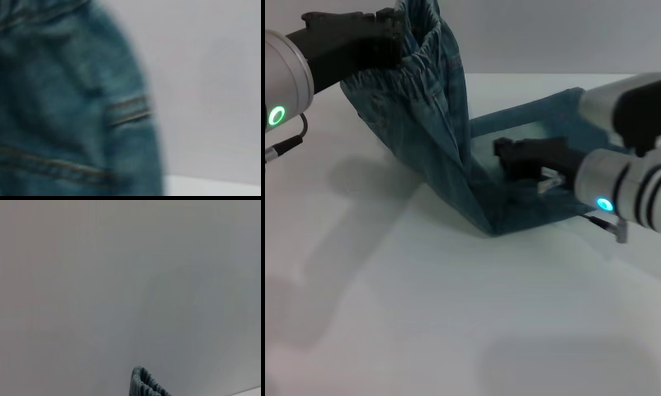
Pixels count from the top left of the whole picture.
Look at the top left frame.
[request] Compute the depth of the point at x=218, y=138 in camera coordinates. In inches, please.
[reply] About 15.5 in
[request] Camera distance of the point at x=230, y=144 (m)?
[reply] About 0.391 m
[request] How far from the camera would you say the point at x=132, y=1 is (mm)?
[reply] About 367 mm
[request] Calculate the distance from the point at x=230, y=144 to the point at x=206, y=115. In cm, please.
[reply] About 3.0 cm
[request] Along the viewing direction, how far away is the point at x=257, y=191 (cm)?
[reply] About 39.0 cm
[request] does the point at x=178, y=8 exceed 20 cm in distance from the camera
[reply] Yes
